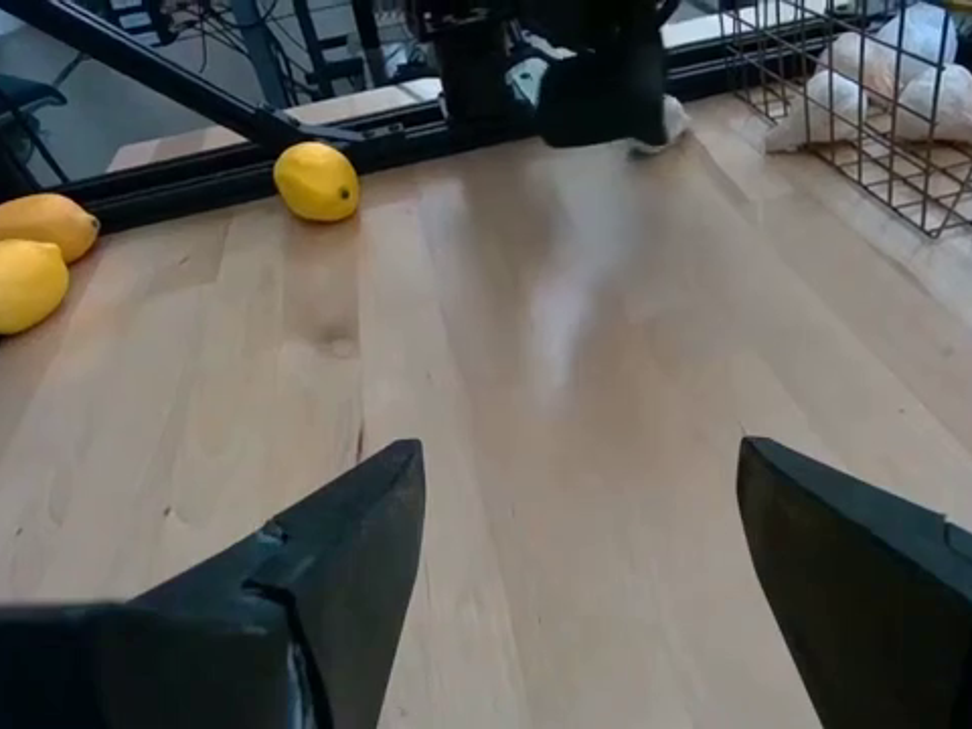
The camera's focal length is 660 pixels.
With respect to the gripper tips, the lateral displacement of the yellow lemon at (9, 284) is 31.7 cm left.
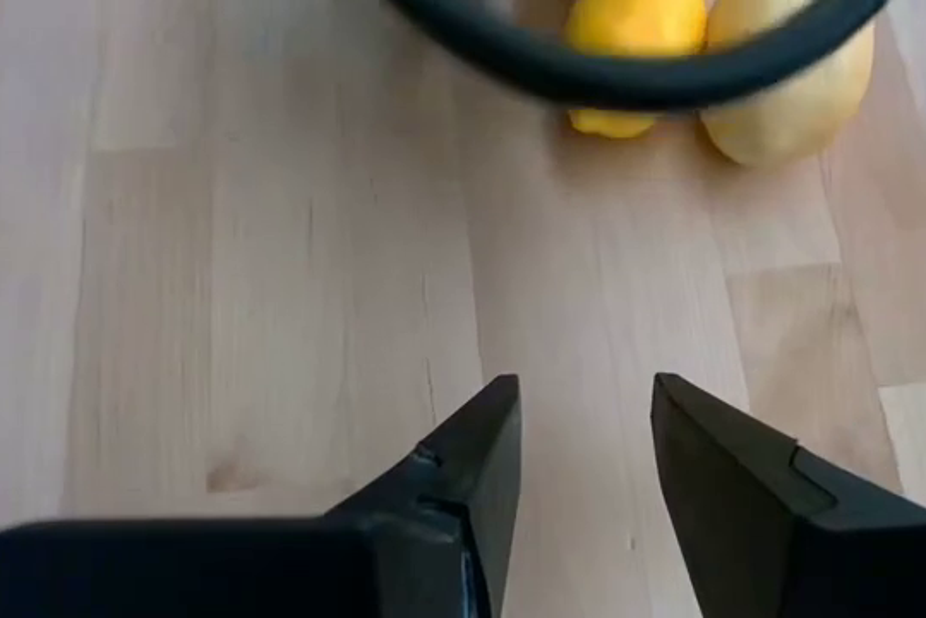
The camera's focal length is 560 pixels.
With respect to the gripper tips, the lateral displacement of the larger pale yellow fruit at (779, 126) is 7.2 cm right.
